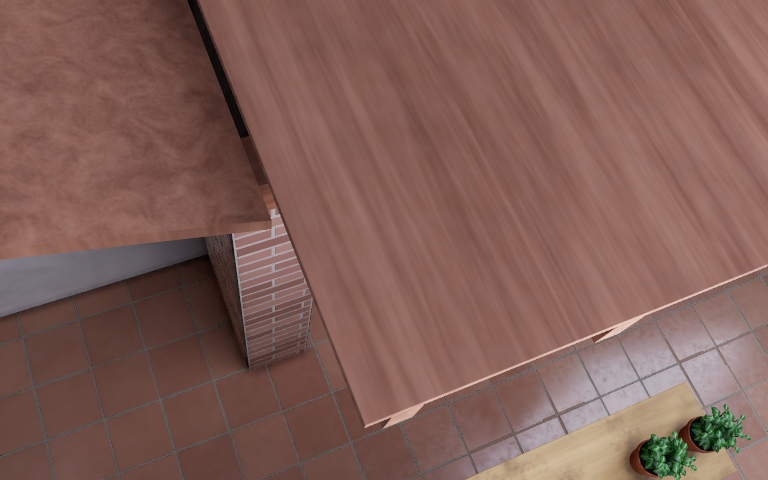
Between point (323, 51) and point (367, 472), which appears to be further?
point (367, 472)

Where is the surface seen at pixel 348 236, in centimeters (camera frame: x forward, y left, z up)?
(123.3, 6.3, 0.6)

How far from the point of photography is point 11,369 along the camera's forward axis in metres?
3.179

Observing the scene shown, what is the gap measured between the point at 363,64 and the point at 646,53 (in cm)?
62.4

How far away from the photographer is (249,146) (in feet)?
4.710

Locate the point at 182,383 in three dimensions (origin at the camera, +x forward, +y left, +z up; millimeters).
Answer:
(3260, 939, -668)

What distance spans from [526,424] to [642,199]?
7.491ft

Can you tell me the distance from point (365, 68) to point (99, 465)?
245.3 centimetres

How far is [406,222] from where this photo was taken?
126.0 centimetres

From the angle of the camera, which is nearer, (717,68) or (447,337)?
(447,337)

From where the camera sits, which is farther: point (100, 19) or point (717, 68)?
point (717, 68)

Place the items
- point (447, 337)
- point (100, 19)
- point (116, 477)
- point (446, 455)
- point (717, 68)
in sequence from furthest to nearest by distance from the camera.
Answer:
point (446, 455) → point (116, 477) → point (717, 68) → point (100, 19) → point (447, 337)

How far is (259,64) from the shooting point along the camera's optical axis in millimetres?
1360

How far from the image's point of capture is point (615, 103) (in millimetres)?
1445

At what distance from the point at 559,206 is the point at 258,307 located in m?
1.517

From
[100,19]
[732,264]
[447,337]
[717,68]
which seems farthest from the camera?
[717,68]

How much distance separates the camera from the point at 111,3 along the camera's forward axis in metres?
1.454

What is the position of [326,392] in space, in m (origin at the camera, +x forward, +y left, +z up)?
(3.337, 0.274, -0.727)

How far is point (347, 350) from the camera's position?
114.6 cm

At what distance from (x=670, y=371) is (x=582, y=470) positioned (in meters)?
1.626

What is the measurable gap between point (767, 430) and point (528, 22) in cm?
301.0

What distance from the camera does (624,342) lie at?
366.5 cm

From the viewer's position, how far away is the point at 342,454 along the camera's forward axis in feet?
10.590
